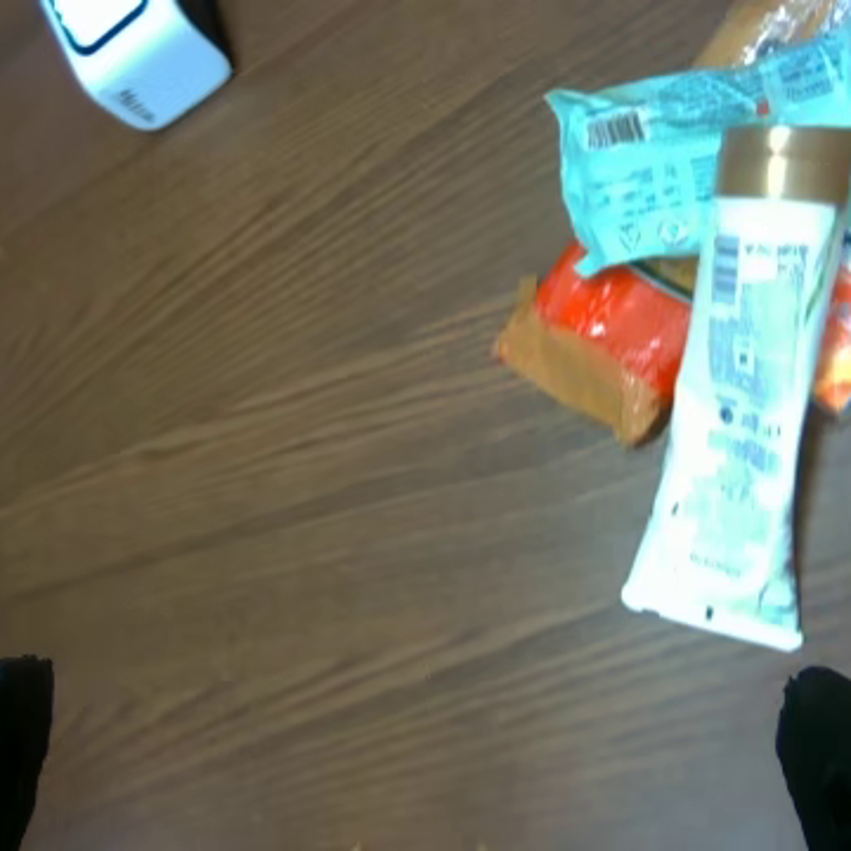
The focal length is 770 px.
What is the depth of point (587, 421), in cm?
37.8
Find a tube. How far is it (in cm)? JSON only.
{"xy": [715, 577], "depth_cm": 32.7}
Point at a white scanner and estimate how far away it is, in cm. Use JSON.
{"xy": [147, 48], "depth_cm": 47.5}
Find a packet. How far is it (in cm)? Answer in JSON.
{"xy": [641, 131], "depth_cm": 31.6}
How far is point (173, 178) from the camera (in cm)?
53.2
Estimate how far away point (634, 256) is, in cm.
32.8
